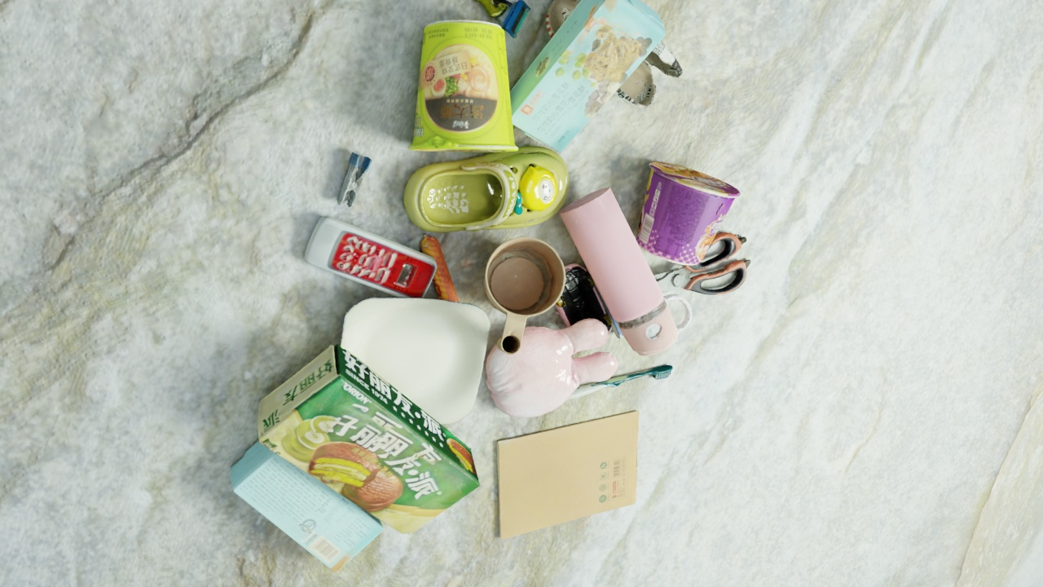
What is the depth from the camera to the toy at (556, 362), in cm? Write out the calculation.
Opposite edges: (489, 391), (609, 335)
True span across the line of sight ≈ 16.1 cm
Span in pixels = √((609 - 489)² + (391 - 335)²) = 132 px
Focal length ≈ 750 px
Depth = focal length · true span / span in pixels = 750 · 16.1 / 132 = 91.5 cm
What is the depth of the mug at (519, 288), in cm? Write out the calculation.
Opposite edges: (515, 238), (515, 353)
True span across the line of sight ≈ 12.6 cm
Span in pixels = 353 - 238 = 115 px
Depth = focal length · true span / span in pixels = 750 · 12.6 / 115 = 82.2 cm
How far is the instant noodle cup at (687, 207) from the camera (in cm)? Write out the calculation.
Opposite edges: (649, 165), (734, 200)
True span across the line of sight ≈ 11.1 cm
Span in pixels = √((734 - 649)² + (200 - 165)²) = 92 px
Depth = focal length · true span / span in pixels = 750 · 11.1 / 92 = 90.5 cm
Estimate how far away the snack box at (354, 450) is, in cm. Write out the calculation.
Opposite edges: (284, 382), (452, 505)
True span across the line of sight ≈ 23.0 cm
Span in pixels = √((452 - 284)² + (505 - 382)²) = 208 px
Depth = focal length · true span / span in pixels = 750 · 23.0 / 208 = 82.9 cm
